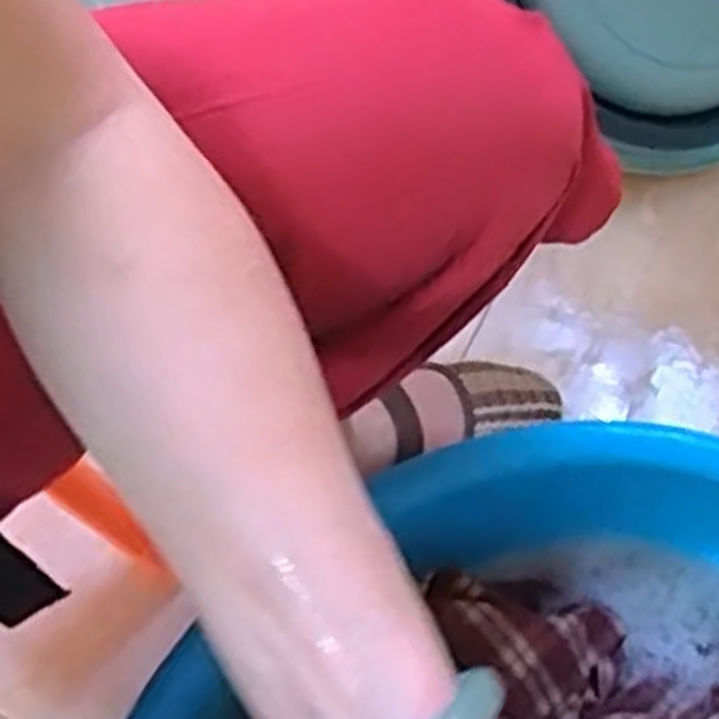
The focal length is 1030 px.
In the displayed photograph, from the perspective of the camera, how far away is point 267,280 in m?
0.333

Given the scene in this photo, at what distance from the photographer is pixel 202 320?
316 millimetres

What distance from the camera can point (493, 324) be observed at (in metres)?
0.799

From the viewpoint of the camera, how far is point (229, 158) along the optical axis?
35.3 cm

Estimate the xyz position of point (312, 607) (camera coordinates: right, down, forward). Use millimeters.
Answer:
(-11, 69, 312)

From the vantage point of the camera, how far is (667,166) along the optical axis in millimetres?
809

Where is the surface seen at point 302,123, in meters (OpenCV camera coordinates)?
(-0.019, -0.081, 0.350)

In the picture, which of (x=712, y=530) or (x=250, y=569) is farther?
(x=712, y=530)

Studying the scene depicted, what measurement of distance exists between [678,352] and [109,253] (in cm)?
55.5

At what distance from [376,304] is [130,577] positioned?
1.471 ft

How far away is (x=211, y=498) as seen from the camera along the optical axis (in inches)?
12.52

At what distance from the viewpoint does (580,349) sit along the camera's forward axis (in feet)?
2.564

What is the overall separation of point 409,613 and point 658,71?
56.5 centimetres

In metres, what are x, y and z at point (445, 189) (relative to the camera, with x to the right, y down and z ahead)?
(0.030, -0.060, 0.357)

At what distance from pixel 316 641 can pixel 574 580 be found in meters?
0.354

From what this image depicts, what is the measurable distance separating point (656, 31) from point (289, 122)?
19.15 inches

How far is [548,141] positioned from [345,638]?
17.5 cm

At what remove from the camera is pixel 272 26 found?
35.0 cm

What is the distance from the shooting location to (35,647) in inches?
30.15
